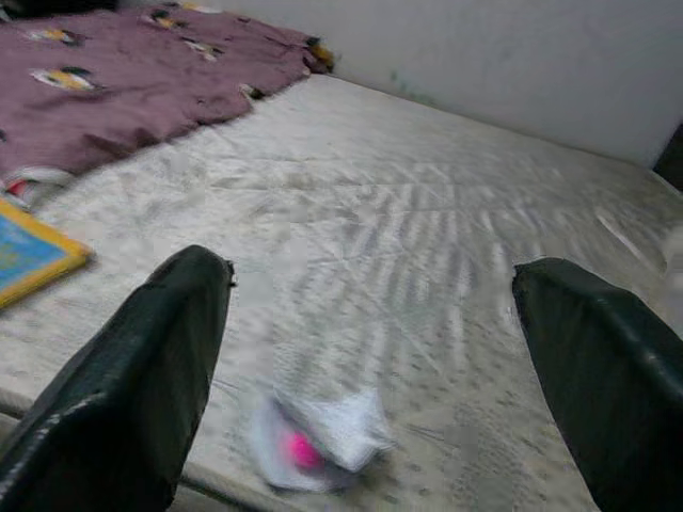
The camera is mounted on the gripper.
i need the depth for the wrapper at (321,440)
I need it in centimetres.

About 29.7 centimetres

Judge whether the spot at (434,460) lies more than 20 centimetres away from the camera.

Yes

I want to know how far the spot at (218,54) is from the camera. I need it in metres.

About 1.131 metres

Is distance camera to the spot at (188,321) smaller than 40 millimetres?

No

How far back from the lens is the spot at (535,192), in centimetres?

About 88.6 centimetres

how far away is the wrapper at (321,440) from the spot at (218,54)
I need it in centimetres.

About 109.9 centimetres

